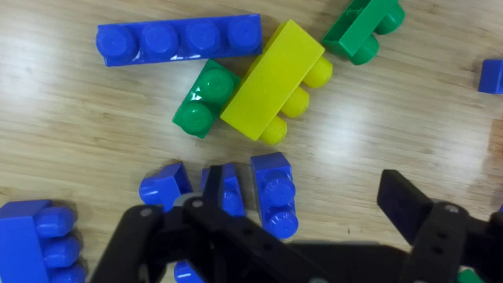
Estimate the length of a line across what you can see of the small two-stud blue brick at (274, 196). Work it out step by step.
True span ≈ 3.4 cm
Opposite edges: (257, 199), (295, 193)
Apparent span = √((295 − 257)² + (199 − 193)²) = 38 px
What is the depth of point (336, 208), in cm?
31.1
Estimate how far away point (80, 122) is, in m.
0.255
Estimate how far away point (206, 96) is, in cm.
22.7
